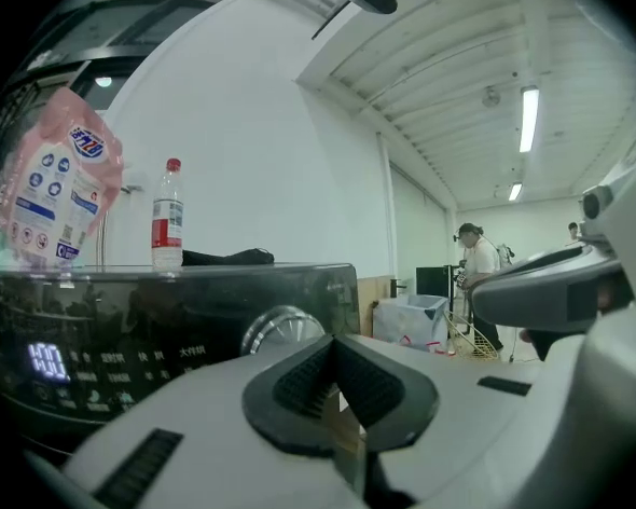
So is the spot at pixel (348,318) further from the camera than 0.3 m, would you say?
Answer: no
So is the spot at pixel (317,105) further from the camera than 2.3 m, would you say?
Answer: no
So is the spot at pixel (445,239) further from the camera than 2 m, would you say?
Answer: yes
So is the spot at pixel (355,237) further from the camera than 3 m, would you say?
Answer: no
